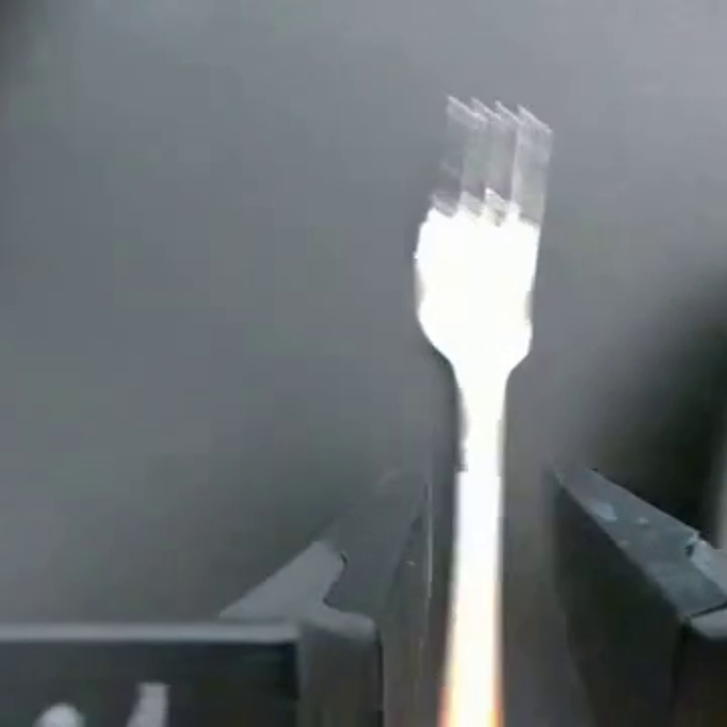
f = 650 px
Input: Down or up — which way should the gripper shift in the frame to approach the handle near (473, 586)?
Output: down
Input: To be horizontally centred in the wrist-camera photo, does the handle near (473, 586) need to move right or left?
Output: left
